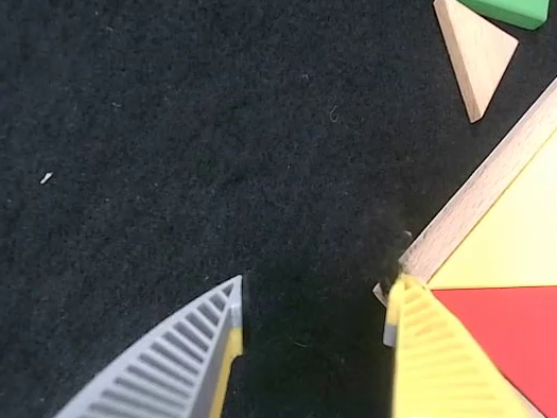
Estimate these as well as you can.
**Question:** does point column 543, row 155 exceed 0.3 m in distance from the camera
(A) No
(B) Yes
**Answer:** A

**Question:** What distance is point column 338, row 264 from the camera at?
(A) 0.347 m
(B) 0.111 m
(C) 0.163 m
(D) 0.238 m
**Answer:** C

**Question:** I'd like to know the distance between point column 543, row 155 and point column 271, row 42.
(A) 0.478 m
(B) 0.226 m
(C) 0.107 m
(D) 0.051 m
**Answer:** C

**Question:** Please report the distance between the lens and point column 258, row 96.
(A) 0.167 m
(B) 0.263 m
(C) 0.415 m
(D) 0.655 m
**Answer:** A

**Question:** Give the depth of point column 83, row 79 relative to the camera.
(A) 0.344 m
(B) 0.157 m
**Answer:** B

